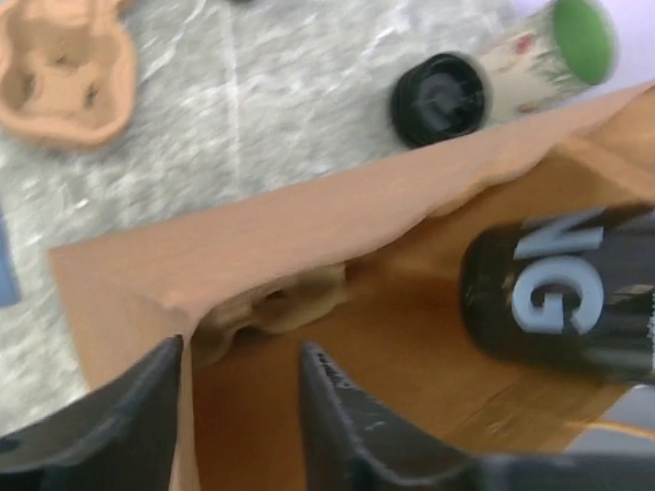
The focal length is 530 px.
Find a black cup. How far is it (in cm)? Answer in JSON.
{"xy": [439, 100], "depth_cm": 54.6}
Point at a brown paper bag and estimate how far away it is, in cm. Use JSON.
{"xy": [531, 408], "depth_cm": 23.3}
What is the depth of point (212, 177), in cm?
48.9
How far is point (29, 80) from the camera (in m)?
0.412
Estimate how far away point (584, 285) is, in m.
0.202
